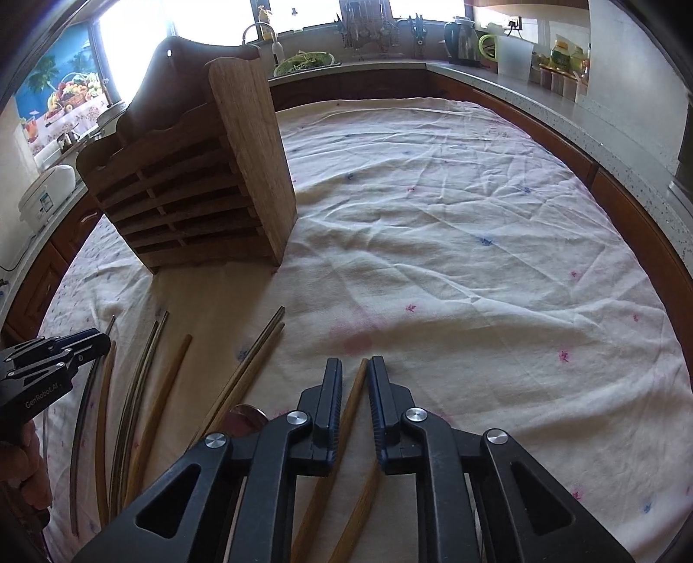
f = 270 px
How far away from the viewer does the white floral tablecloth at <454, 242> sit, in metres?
approx. 0.170 metres
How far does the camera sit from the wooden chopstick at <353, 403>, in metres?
approx. 0.118 metres
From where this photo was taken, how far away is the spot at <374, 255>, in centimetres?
approx. 17.1 centimetres
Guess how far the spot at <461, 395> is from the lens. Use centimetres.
approx. 11.3 centimetres
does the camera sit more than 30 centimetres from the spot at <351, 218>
nope
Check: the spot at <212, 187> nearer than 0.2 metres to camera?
yep
